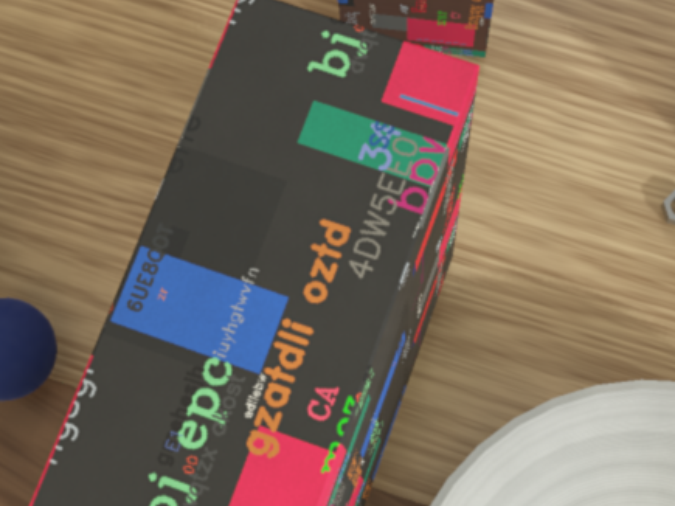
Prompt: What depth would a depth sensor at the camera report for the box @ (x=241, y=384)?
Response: Close to 29.8 centimetres.

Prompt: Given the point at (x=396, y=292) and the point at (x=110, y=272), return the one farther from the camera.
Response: It's the point at (x=110, y=272).

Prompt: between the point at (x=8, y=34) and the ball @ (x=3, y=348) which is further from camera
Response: My answer is the point at (x=8, y=34).

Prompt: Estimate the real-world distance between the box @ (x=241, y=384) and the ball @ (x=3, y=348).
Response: 20.2 centimetres

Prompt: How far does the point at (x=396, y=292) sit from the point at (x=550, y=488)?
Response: ~20.2 centimetres

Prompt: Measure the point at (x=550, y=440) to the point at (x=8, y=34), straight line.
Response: approx 28.3 centimetres

